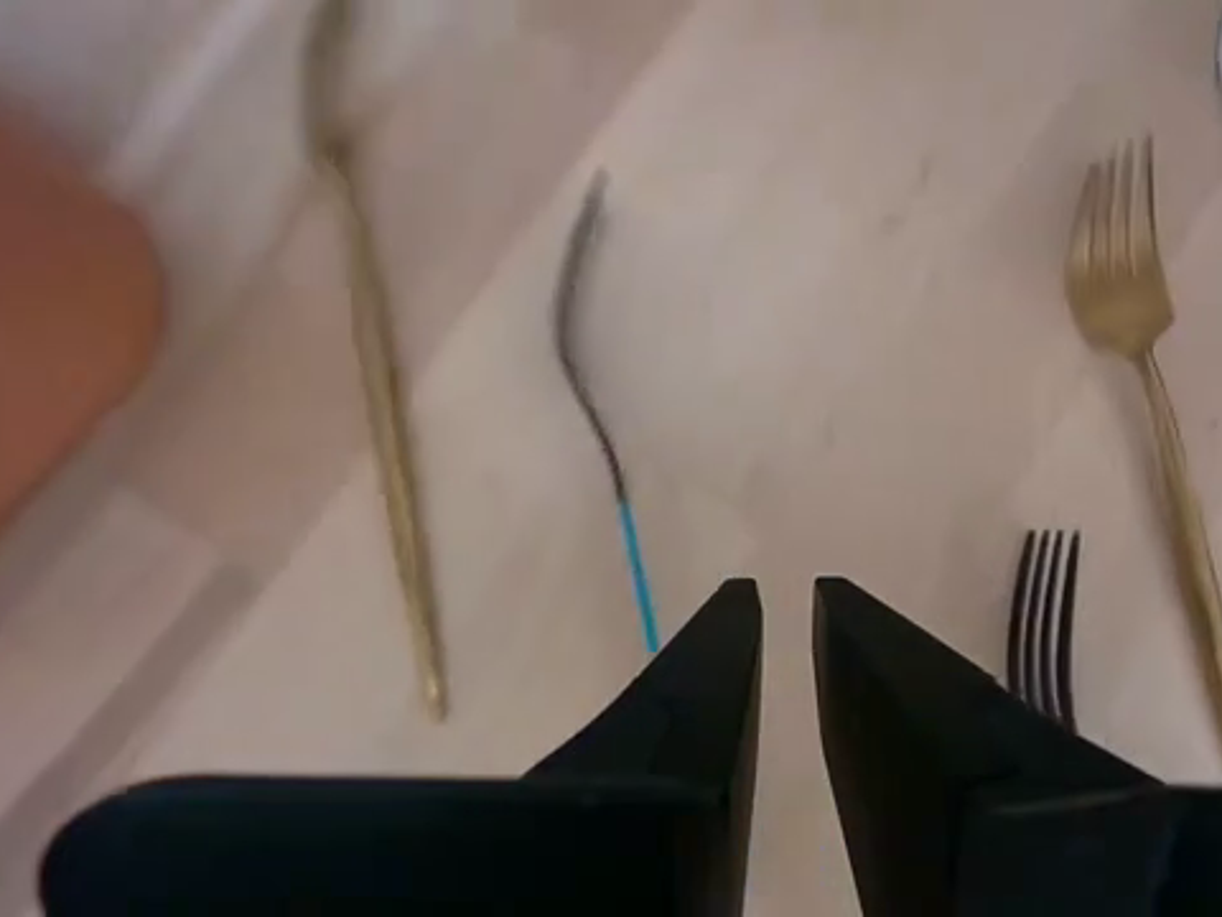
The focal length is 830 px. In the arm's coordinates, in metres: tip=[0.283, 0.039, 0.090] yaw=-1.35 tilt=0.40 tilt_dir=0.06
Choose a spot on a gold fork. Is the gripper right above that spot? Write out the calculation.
Gold fork: at (1118, 294)
Going straight down, the gripper lands at: (718, 560)
Gap right in the image: about 0.101 m
Gap up in the image: about 0.066 m
Image right, in the arm's axes = (cos(yaw), sin(yaw)) = (cos(-1.35), sin(-1.35)) = (0.219, -0.976)
Image up, in the arm's axes = (-sin(yaw), cos(yaw)) = (0.976, 0.219)
Move = gap right * image right + gap up * image up = 0.101 * (0.219, -0.976) + 0.066 * (0.976, 0.219) = (0.087, -0.084) m
Target = tip + move = (0.283, 0.039) + (0.087, -0.084) = (0.370, -0.045) m
Length of the move = sqrt(0.087^2 + (-0.084)^2) = 0.121 m
Lined up (within 0.02 m)? 0.121 >= 0.02, so no
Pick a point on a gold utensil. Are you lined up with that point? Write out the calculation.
Gold utensil: at (367, 271)
Going straight down, the gripper lands at: (718, 560)
Gap right in the image: about -0.088 m
Gap up in the image: about 0.072 m
Image right, in the arm's axes = (cos(yaw), sin(yaw)) = (cos(-1.35), sin(-1.35)) = (0.219, -0.976)
Image up, in the arm's axes = (-sin(yaw), cos(yaw)) = (0.976, 0.219)
Move = gap right * image right + gap up * image up = -0.088 * (0.219, -0.976) + 0.072 * (0.976, 0.219) = (0.051, 0.102) m
Target = tip + move = (0.283, 0.039) + (0.051, 0.102) = (0.334, 0.141) m
Length of the move = sqrt(0.051^2 + 0.102^2) = 0.114 m
Lined up (within 0.02 m)? 0.114 >= 0.02, so no
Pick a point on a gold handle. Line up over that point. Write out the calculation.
Gold handle: at (1197, 576)
Going straight down, the gripper lands at: (718, 560)
Gap right in the image: about 0.127 m
Gap up in the image: about -0.006 m
Image right, in the arm's axes = (cos(yaw), sin(yaw)) = (cos(-1.35), sin(-1.35)) = (0.219, -0.976)
Image up, in the arm's axes = (-sin(yaw), cos(yaw)) = (0.976, 0.219)
Move = gap right * image right + gap up * image up = 0.127 * (0.219, -0.976) + (-0.006) * (0.976, 0.219) = (0.022, -0.125) m
Target = tip + move = (0.283, 0.039) + (0.022, -0.125) = (0.305, -0.086) m
Length of the move = sqrt(0.022^2 + (-0.125)^2) = 0.127 m
Lined up before moving (within 0.02 m)? 0.127 >= 0.02, so no
